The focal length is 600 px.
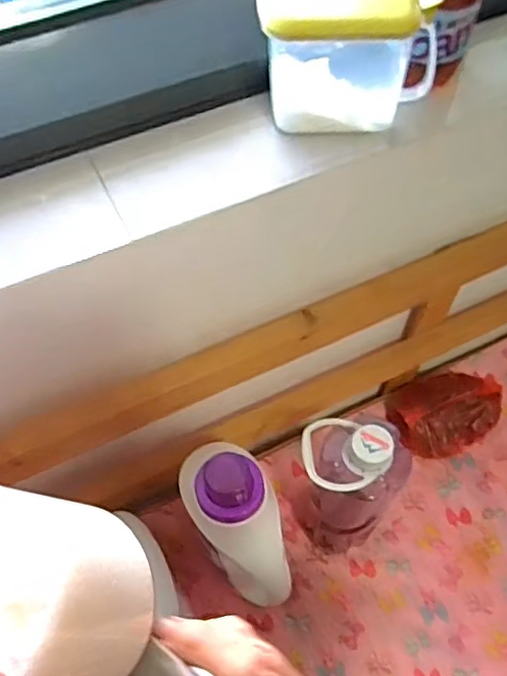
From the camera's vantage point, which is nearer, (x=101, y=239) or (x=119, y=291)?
(x=101, y=239)

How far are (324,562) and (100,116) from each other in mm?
556

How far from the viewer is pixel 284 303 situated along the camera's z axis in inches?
24.01

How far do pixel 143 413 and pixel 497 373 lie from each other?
58.4 cm

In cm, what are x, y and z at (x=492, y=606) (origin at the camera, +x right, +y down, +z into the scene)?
(31.3, 35.0, 71.8)

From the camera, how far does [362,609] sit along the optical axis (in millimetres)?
720

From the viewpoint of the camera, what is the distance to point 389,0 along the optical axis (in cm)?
46.1

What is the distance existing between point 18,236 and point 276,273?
23.3 centimetres

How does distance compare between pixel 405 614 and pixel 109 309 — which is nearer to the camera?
pixel 109 309

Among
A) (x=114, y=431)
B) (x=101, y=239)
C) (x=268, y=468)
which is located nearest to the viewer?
(x=101, y=239)

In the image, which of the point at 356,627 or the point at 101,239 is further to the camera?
the point at 356,627

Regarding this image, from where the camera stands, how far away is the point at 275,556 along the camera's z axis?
577mm

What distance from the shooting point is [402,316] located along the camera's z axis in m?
0.76

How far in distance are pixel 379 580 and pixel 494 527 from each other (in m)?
0.17

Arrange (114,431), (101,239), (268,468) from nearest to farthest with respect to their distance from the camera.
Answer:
(101,239), (114,431), (268,468)

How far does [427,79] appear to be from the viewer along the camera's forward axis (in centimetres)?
50.7

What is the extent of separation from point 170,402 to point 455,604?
468mm

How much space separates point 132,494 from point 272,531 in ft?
0.63

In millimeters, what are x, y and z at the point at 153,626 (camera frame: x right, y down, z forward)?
(-50, 143, 274)

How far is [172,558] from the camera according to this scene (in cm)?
73.9

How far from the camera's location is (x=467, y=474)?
0.81 m

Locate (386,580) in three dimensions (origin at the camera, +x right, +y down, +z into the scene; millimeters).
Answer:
(176, 322, 738)

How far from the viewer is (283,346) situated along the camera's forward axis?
0.58 m
